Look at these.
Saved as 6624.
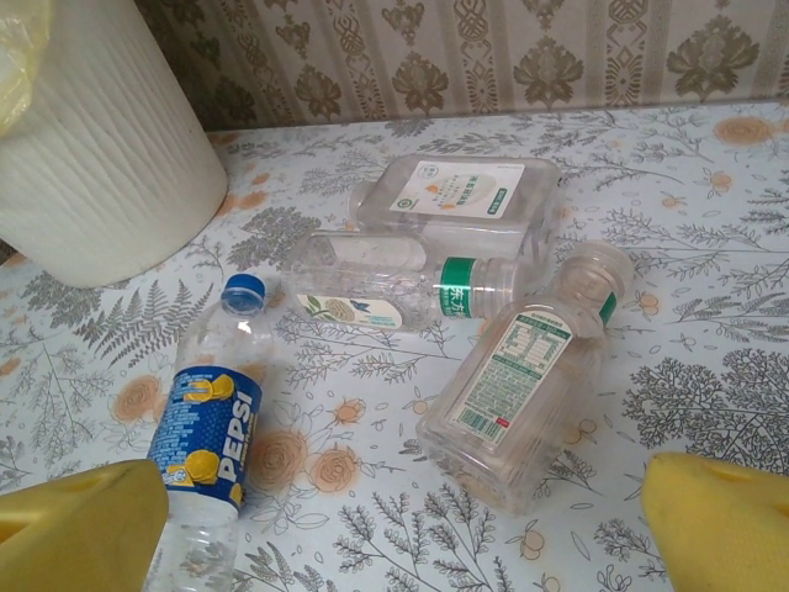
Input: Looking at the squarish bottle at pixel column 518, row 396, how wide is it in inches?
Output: 2.6 inches
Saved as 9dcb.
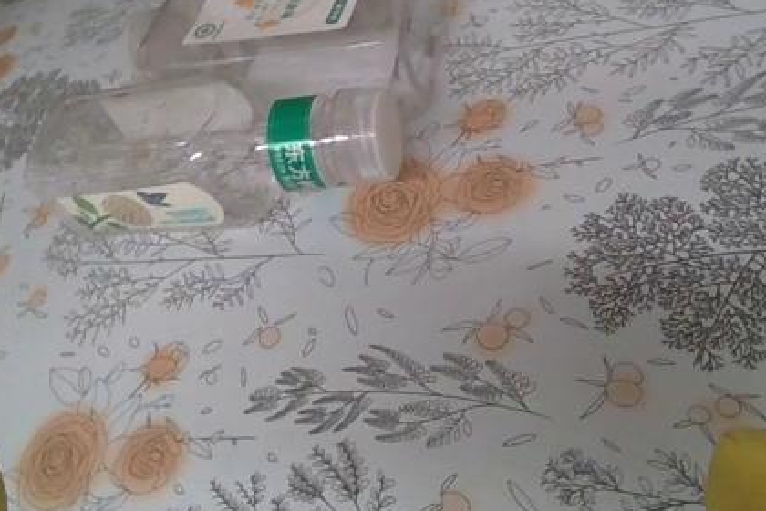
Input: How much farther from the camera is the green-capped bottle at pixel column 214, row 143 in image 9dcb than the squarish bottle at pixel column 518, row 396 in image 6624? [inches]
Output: 2.4 inches
